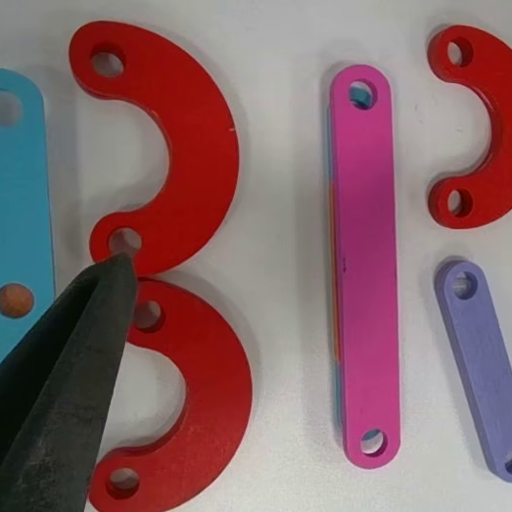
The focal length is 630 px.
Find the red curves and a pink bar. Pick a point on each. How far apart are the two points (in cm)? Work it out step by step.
Red curves: at (201, 346), depth ~ 19.1 cm
Pink bar: at (363, 264), depth ~ 20.6 cm
Difference across the image ~ 5.6 cm
Depth difference = 20.6 - 19.1 = 1.5 cm
Total distance = sqrt(difference across the image**2 + depth difference**2) = sqrt(5.6**2 + 1.5**2) = 5.8 cm
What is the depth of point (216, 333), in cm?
19.2
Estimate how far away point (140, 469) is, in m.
0.19
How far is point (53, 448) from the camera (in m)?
0.08
